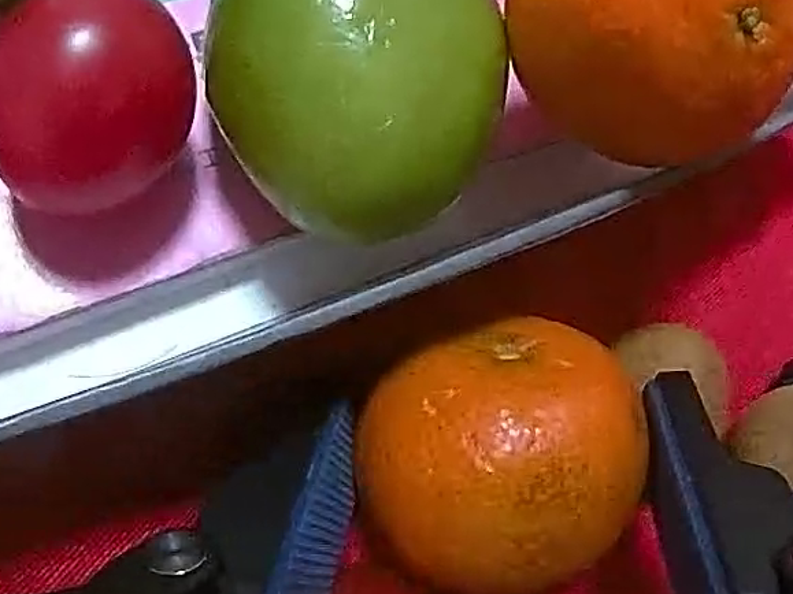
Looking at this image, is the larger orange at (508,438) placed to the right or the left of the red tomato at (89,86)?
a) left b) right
b
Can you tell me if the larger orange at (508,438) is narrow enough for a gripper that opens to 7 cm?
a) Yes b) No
a
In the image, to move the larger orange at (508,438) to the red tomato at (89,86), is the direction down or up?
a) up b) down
a
